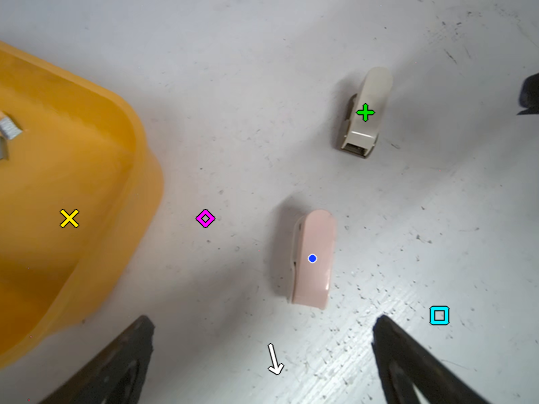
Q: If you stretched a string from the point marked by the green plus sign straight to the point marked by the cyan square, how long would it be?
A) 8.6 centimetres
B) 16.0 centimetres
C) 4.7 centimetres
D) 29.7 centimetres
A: B)
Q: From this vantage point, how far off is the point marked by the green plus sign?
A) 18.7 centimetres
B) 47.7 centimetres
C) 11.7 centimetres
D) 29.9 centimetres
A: A)
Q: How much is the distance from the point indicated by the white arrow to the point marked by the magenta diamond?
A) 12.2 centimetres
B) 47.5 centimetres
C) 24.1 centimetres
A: A)
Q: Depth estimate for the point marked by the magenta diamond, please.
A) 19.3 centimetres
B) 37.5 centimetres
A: A)
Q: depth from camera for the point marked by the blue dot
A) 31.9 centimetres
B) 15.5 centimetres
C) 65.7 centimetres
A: B)
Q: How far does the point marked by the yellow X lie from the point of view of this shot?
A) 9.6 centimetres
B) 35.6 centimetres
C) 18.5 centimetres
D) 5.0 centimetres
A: C)
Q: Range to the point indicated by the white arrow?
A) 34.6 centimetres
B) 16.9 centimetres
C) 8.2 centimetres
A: B)
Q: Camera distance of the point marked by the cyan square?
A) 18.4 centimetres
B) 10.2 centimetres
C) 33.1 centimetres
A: A)
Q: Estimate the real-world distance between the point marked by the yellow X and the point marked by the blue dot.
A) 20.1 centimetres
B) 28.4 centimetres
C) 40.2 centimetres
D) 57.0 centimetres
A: A)
